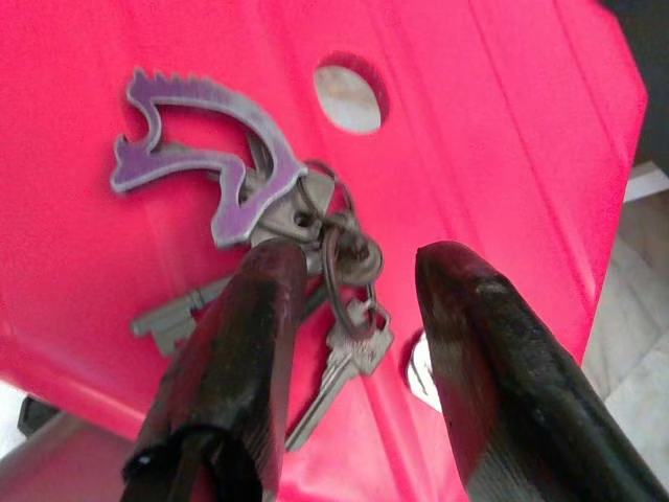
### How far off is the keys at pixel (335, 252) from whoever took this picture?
5 in

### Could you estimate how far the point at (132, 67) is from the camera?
5 in

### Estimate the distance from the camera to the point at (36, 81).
4 in

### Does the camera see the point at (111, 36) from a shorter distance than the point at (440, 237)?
Yep

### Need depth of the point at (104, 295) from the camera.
4 in

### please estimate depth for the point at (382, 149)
6 in

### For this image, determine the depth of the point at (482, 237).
6 in

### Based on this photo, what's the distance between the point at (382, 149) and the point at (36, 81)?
4 in

